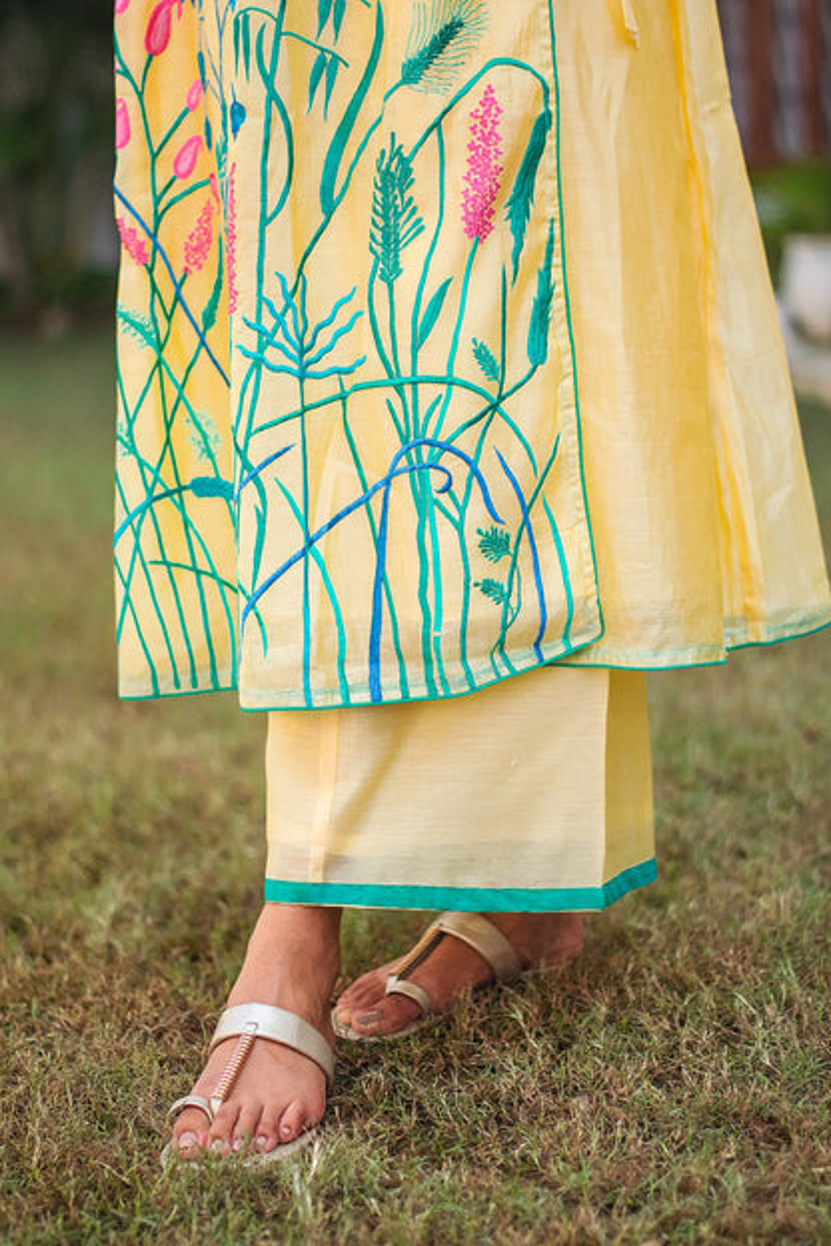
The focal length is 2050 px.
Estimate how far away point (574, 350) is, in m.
1.350
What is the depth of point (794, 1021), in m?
1.427
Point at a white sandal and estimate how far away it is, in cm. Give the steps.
Pixel: (236, 1063)
Endpoints: (192, 1161), (292, 1013)
Apparent span = sqrt((292 - 192)^2 + (1161 - 1013)^2) = 179 px
Real span ≈ 11.9 cm
Depth = focal length * real span / apparent span = 2050 * 11.9 / 179 = 136.3 cm
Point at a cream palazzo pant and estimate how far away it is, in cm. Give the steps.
Pixel: (466, 799)
Endpoints: (270, 819), (650, 779)
Apparent span = sqrt((650 - 270)^2 + (819 - 779)^2) = 382 px
Real span ≈ 25.2 cm
Depth = focal length * real span / apparent span = 2050 * 25.2 / 382 = 135.2 cm
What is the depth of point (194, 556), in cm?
148.5
